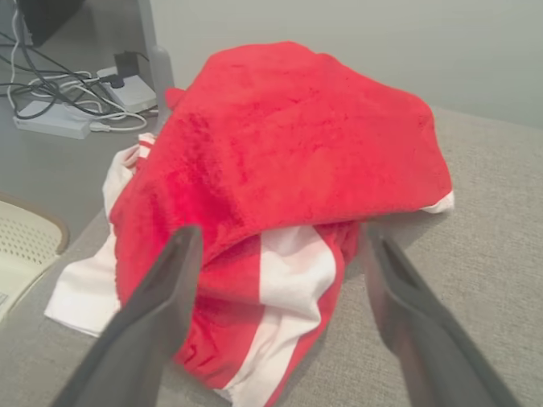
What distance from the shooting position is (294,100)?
0.206m

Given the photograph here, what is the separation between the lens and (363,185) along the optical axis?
203 millimetres

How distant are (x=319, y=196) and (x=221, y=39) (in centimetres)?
63.2

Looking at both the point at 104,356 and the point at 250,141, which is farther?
the point at 250,141

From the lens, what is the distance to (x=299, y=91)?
20.8cm

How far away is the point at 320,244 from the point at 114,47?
1.459 m

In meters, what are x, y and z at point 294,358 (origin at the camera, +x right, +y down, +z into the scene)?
(0.010, 0.071, 0.180)

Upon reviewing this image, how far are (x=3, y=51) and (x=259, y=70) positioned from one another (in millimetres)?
1398

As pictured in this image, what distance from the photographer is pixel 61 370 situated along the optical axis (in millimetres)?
222

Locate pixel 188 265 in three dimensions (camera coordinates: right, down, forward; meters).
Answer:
(-0.019, 0.014, 0.092)

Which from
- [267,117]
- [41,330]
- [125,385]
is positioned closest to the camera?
[125,385]

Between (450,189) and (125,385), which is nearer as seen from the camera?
(125,385)

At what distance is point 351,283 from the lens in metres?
0.244

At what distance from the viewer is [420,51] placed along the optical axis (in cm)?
63.1

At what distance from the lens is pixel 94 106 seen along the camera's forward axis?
107.3 cm

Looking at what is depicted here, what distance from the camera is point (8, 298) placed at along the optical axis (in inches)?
26.58

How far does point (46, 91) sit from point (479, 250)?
1.181 m

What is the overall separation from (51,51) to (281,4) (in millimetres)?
1037

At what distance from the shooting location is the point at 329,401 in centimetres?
19.8

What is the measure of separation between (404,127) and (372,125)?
0.032 metres

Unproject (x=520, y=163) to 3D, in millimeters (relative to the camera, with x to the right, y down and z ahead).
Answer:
(218, -35, 337)

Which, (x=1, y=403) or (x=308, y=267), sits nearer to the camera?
(x=308, y=267)

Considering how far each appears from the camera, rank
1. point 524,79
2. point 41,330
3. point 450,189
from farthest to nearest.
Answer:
point 524,79, point 450,189, point 41,330
